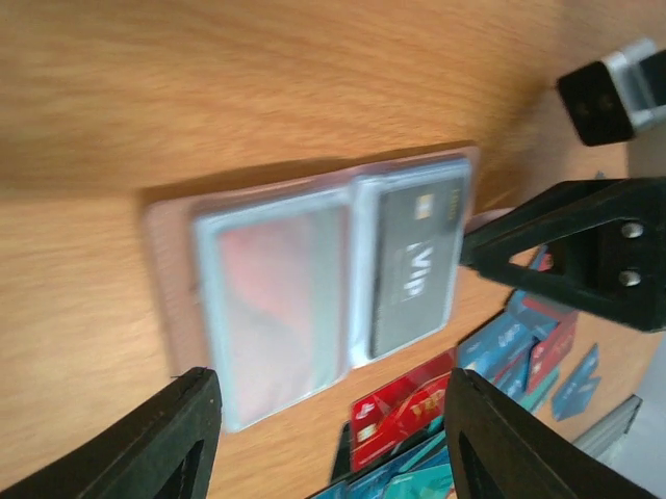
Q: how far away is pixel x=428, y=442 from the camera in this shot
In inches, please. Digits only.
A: 11.2
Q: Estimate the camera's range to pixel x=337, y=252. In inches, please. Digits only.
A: 6.3
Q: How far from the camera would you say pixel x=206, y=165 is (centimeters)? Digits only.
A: 13.1
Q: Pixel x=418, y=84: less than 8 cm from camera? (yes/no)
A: no
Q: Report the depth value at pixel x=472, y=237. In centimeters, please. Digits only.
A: 21.3
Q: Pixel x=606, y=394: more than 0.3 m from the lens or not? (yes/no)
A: yes
